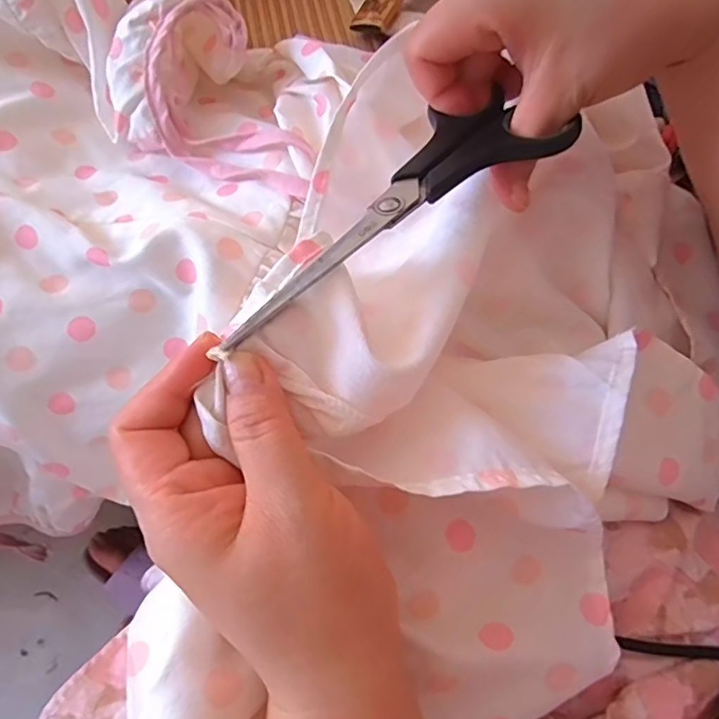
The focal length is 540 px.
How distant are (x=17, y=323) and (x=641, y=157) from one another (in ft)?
1.079

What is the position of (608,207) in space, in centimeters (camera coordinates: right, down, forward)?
(11.8, -7.2, 25.7)

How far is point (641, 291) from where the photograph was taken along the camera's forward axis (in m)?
0.272

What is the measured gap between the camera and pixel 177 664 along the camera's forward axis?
0.166 meters

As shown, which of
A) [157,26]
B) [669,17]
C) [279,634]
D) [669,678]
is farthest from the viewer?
[157,26]

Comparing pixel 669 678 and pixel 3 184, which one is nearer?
pixel 669 678

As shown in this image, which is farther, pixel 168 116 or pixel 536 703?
pixel 168 116

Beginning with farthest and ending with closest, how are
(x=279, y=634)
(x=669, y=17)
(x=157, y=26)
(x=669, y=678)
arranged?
1. (x=157, y=26)
2. (x=669, y=678)
3. (x=669, y=17)
4. (x=279, y=634)

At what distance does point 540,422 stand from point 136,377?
0.199m

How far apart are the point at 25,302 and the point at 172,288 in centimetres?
7.1

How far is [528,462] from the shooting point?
18.4 cm

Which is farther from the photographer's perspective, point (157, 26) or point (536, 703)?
point (157, 26)

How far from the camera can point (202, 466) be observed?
164 millimetres

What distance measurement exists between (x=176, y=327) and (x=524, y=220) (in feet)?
0.589

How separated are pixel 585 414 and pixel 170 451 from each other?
149 millimetres

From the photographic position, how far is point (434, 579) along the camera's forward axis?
0.212 m

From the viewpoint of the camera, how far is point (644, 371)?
0.237 metres

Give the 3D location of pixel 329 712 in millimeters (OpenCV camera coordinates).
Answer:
(-8, 100, 153)

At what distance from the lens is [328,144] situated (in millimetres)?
267

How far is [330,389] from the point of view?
17.8 centimetres

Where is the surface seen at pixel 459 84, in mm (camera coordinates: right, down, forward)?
(42, -114, 227)

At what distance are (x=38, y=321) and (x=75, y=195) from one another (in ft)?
0.260

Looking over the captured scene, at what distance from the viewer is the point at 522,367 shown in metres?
0.217
